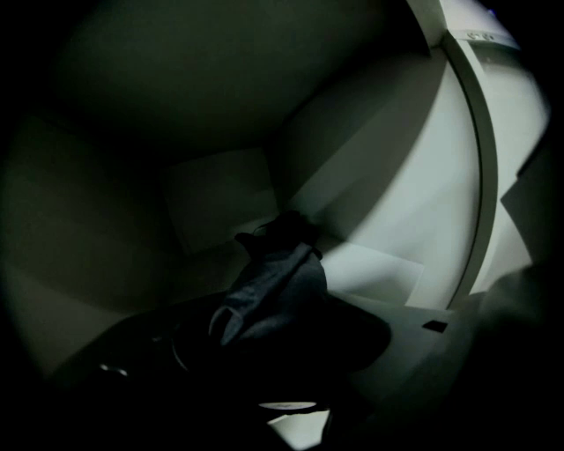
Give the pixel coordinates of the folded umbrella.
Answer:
(275, 277)

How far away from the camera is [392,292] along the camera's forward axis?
93 mm

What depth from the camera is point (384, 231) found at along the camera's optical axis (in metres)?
0.14

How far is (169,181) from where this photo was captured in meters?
0.27

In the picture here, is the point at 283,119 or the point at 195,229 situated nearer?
the point at 283,119

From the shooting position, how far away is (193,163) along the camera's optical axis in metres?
0.29

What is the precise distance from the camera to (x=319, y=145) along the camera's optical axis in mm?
191

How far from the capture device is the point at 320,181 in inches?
8.53

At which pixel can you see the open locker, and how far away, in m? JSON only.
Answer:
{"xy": [388, 168], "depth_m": 0.111}

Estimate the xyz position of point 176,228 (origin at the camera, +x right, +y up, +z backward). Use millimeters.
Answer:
(-260, -11, -279)

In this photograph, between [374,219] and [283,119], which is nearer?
[374,219]

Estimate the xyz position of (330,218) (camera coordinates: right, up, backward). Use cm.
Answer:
(8.3, 1.0, -22.2)

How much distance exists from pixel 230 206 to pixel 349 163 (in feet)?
0.95

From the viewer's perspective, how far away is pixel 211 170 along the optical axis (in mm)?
312

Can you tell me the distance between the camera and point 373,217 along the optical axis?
14.7 centimetres

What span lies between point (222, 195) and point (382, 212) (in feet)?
1.11

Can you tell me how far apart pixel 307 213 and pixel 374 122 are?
20.1cm

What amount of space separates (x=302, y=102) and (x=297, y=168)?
12.6 centimetres

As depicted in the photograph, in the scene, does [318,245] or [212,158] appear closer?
[318,245]
